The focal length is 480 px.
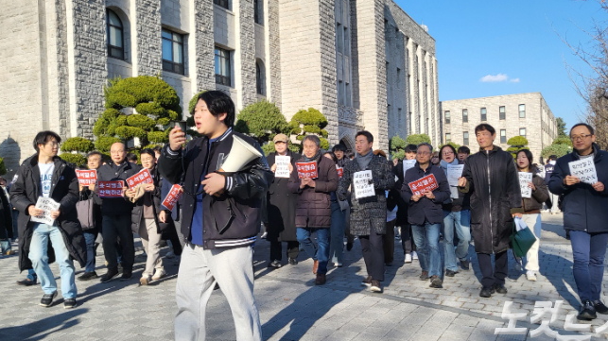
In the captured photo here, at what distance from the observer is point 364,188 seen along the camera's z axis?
6.27 meters

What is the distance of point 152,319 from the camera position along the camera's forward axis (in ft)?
17.2

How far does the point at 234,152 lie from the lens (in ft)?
10.5

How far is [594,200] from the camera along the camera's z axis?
5171 mm

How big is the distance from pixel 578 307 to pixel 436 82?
57000 mm

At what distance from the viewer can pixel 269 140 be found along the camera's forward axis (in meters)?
21.1

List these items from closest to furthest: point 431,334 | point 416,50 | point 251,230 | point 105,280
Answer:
point 251,230
point 431,334
point 105,280
point 416,50

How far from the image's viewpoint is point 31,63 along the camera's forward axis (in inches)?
602

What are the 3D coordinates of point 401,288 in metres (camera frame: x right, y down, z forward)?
(1.34, 1.63, 6.54)

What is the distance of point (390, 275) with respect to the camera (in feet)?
24.6

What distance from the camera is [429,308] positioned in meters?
5.45

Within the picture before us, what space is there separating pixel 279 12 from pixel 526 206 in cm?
2327

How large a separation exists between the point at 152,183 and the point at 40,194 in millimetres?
1614

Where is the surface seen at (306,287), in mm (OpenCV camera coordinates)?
(40, 1648, 6663)

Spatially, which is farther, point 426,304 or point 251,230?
point 426,304

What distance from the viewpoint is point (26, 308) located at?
233 inches

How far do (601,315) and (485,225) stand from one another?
1.53 metres

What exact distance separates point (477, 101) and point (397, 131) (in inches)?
1321

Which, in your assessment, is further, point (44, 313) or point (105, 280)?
point (105, 280)

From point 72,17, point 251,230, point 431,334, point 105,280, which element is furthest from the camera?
point 72,17

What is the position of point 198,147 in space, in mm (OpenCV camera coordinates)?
(-790, -169, 3553)

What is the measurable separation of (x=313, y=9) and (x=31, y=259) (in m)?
23.8
